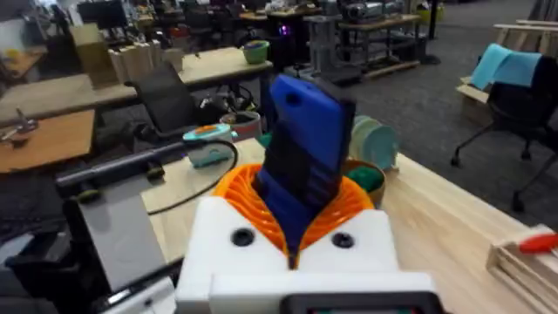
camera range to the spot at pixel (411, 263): 0.554 m
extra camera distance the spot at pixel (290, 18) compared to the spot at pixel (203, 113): 2.334 m
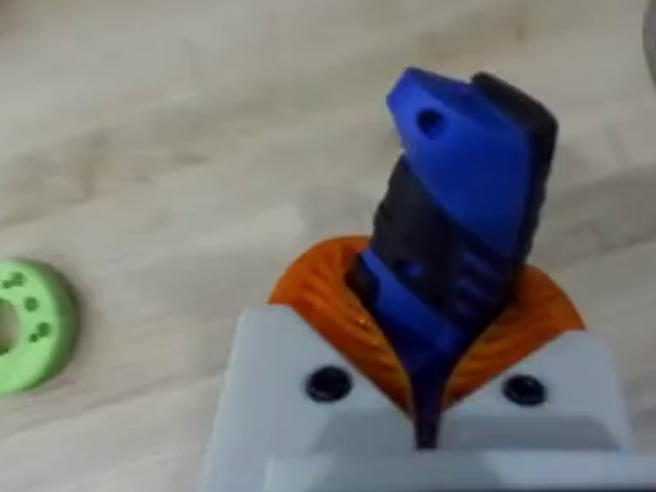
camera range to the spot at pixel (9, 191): 0.460 m
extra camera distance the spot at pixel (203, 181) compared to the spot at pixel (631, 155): 0.065 m
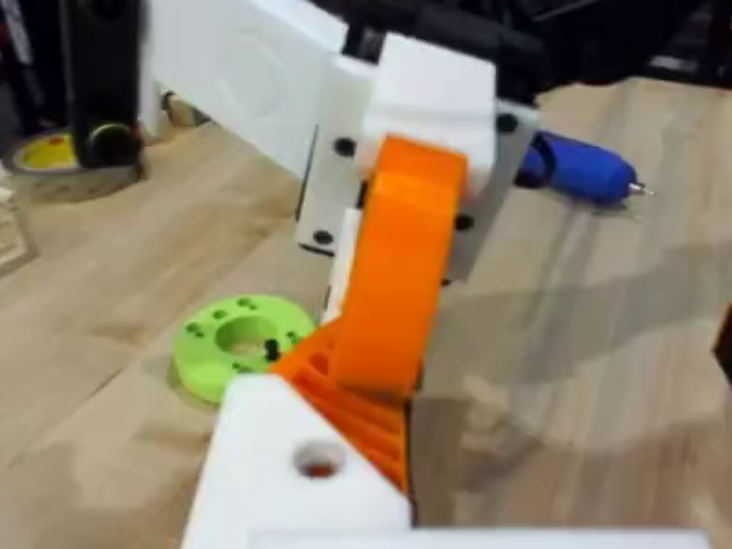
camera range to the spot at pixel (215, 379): 0.392 m
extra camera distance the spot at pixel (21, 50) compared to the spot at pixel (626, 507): 2.214 m
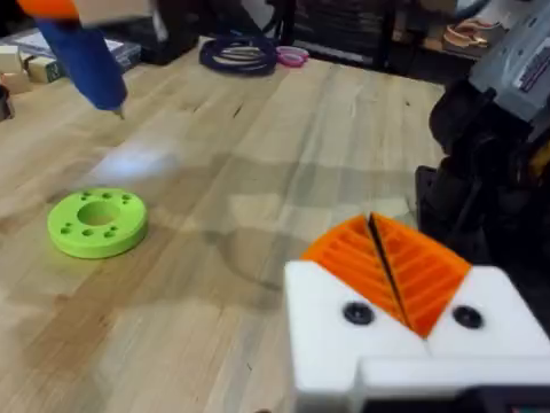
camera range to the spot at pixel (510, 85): 0.365 m
